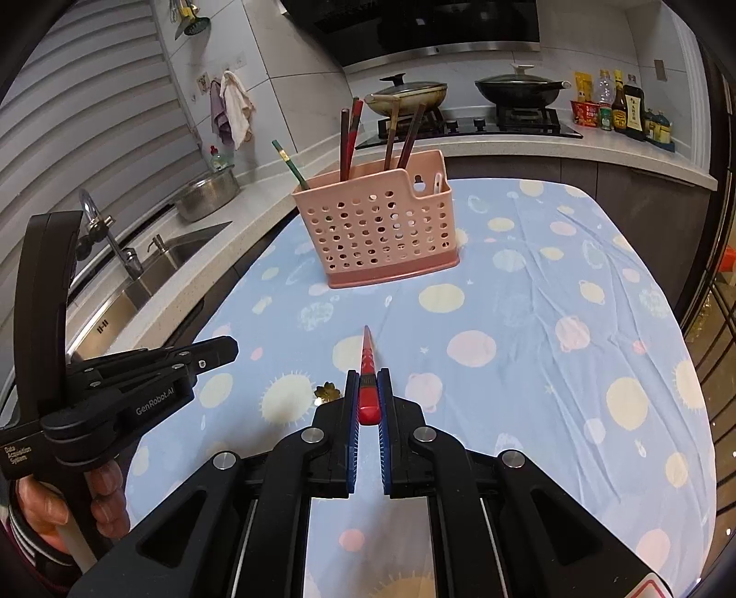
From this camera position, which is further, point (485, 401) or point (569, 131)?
point (569, 131)

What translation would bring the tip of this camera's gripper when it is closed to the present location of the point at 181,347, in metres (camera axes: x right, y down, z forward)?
(-0.125, -0.011, 0.027)

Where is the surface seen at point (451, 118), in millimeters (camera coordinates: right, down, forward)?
(363, -852, 1031)

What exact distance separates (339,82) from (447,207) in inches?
46.32

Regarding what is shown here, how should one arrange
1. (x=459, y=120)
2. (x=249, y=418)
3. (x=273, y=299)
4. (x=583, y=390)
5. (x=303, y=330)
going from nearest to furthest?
(x=583, y=390) → (x=249, y=418) → (x=303, y=330) → (x=273, y=299) → (x=459, y=120)

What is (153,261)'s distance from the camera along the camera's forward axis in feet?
2.341

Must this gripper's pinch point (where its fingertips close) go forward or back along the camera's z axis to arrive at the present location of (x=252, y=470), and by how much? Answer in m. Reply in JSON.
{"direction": "back", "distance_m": 0.063}

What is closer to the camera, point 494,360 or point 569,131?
point 494,360

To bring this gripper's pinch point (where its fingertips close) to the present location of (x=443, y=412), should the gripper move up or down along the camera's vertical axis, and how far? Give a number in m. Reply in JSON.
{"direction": "down", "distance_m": 0.051}

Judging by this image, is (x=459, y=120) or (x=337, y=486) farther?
(x=459, y=120)

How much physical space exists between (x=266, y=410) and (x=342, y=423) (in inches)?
8.80

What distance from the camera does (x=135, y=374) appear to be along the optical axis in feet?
0.317

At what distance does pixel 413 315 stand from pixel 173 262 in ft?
2.703

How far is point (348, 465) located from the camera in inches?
2.74

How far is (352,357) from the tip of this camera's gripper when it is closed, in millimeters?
169

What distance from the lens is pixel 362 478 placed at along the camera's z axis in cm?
20.0

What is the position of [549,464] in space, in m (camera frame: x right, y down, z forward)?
(0.137, 0.119, 0.162)

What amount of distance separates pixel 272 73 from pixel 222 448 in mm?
1023

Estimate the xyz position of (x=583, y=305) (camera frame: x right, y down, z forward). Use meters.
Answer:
(0.240, -0.004, 0.256)

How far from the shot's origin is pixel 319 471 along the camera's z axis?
0.068 m

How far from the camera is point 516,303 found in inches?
11.35

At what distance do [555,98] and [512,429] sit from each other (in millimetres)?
1034

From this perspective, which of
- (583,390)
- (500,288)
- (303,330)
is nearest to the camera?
(583,390)

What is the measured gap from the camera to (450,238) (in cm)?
34.6

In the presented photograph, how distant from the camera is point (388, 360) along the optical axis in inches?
11.15

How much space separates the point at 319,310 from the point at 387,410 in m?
0.287

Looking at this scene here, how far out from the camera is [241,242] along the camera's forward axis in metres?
0.532
